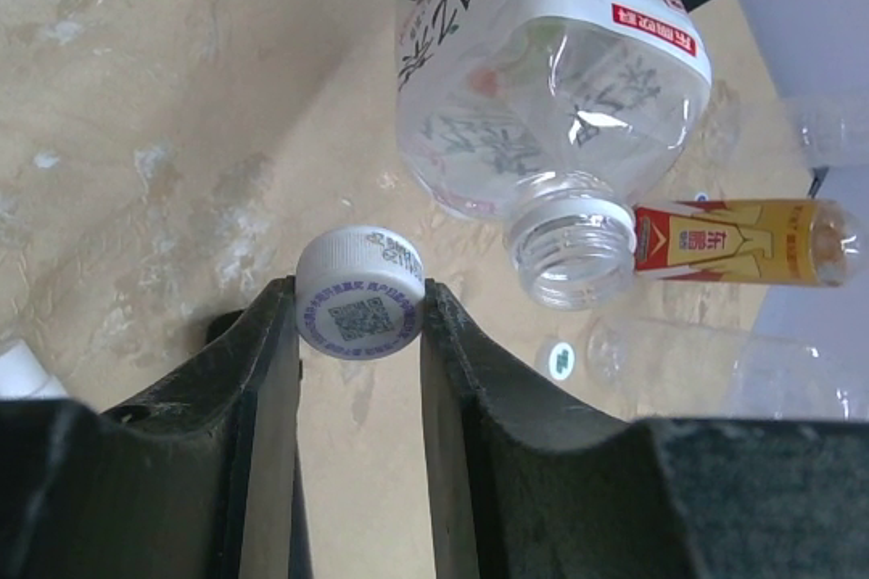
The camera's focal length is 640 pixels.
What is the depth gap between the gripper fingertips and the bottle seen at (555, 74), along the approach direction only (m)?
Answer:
~0.045 m
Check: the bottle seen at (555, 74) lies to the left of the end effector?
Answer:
no
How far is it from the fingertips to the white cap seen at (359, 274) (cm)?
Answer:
~1.8 cm
